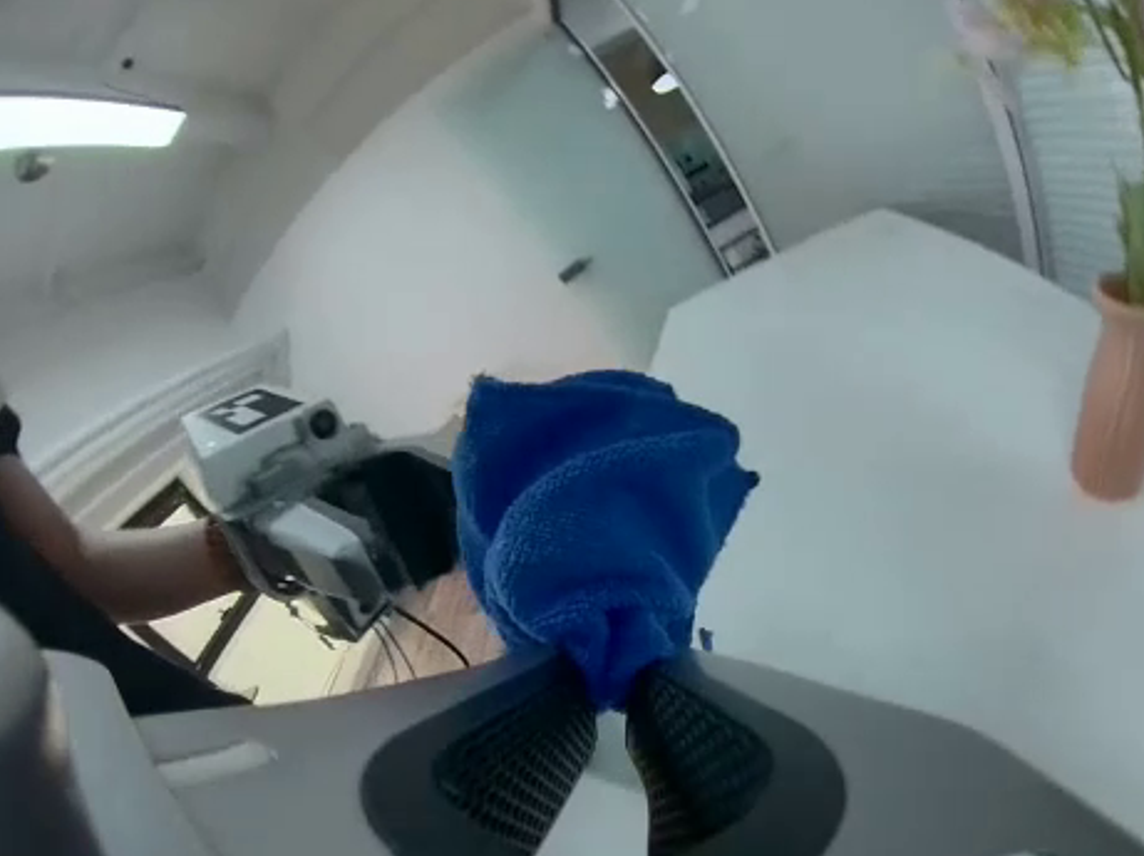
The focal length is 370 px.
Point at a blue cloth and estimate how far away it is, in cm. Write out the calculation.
Pixel: (601, 494)
Opposite edges: (456, 472), (705, 577)
Span in the image = √((705 − 456)² + (577 − 472)²) = 270 px
True span ≈ 7.7 cm
Depth = focal length × true span / span in the image = 370 × 7.7 / 270 = 10.6 cm
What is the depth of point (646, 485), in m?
0.100
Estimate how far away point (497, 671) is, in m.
0.082
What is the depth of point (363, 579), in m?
0.115
